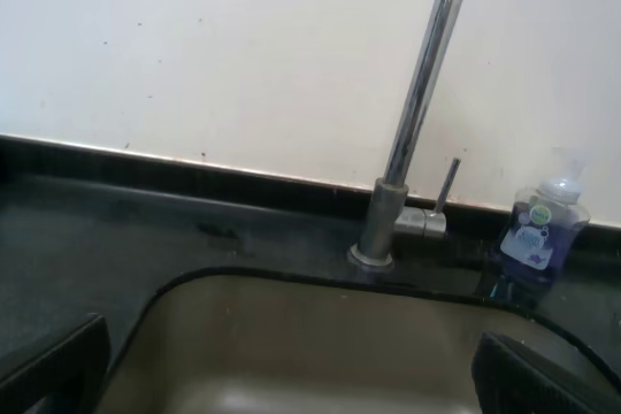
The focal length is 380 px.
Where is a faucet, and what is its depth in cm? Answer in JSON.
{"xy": [391, 217], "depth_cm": 40.4}
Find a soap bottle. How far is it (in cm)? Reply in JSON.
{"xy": [547, 222], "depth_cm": 42.9}
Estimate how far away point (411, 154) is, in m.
0.383
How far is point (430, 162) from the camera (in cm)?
49.1
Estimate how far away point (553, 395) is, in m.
0.068
